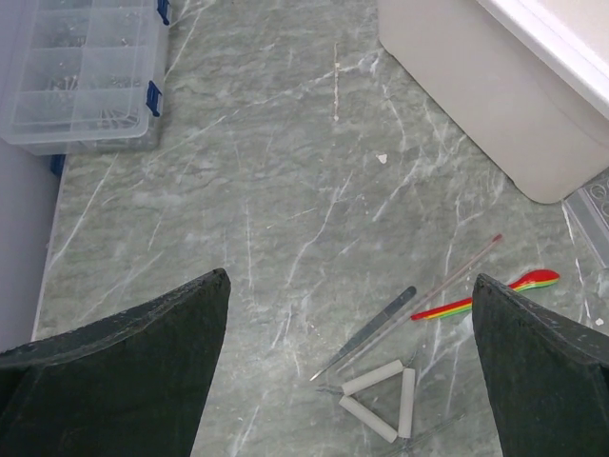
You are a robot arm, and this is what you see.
Question: If the image were rotated 180 degrees, which side of the metal triangle at (382, 400) would the rainbow spoon at (537, 279) be on, right or left?
Answer: left

Question: Which way should I push the metal triangle at (382, 400) to get it farther from the rainbow spoon at (537, 279): right or left, from the camera's view?
Answer: left

